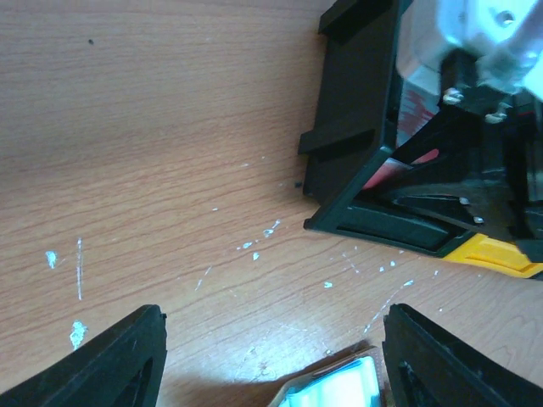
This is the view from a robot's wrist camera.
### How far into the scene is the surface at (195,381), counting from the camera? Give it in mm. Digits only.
183

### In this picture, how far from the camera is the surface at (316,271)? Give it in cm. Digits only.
22.5

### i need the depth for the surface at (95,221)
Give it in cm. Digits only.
16.4

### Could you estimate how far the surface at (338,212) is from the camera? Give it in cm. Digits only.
18.5

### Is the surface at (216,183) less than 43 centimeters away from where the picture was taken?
yes

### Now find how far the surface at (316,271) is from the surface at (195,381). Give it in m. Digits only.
0.099

